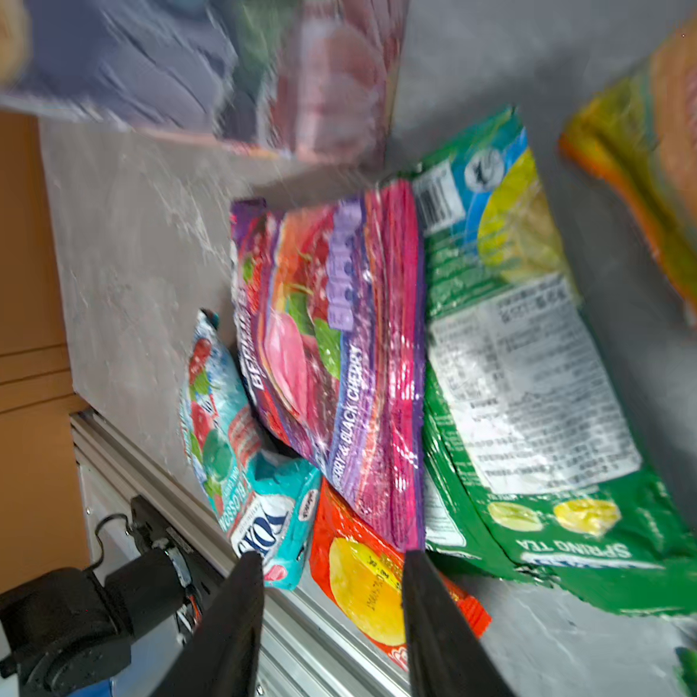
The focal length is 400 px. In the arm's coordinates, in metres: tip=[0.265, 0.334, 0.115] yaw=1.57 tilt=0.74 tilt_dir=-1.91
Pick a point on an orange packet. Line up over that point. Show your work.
Orange packet: pixel (354, 563)
Where the gripper would land: (462, 456)
Error right in the image: about -0.064 m
Error up in the image: about -0.092 m
Image right, in the arm's axes = (cos(yaw), sin(yaw)) = (cos(1.57), sin(1.57)) = (0.001, 1.000)
Image up, in the arm's axes = (-sin(yaw), cos(yaw)) = (-1.000, 0.001)
Move = error right * image right + error up * image up = -0.064 * (0.001, 1.000) + (-0.092) * (-1.000, 0.001) = (0.092, -0.064) m
Target = tip + move = (0.265, 0.334) + (0.092, -0.064) = (0.357, 0.270) m
Length of the move = sqrt(0.092^2 + (-0.064)^2) = 0.112 m
Lined up before moving (within 0.02 m)? 0.112 >= 0.02, so no
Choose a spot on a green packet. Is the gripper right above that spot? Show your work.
Green packet: pixel (551, 493)
Where the gripper would land: (462, 456)
Error right in the image: about 0.031 m
Error up in the image: about -0.002 m
Image right, in the arm's axes = (cos(yaw), sin(yaw)) = (cos(1.57), sin(1.57)) = (0.001, 1.000)
Image up, in the arm's axes = (-sin(yaw), cos(yaw)) = (-1.000, 0.001)
Move = error right * image right + error up * image up = 0.031 * (0.001, 1.000) + (-0.002) * (-1.000, 0.001) = (0.002, 0.031) m
Target = tip + move = (0.265, 0.334) + (0.002, 0.031) = (0.267, 0.365) m
Length of the move = sqrt(0.002^2 + 0.031^2) = 0.031 m
Lined up (within 0.02 m)? 0.031 >= 0.02, so no
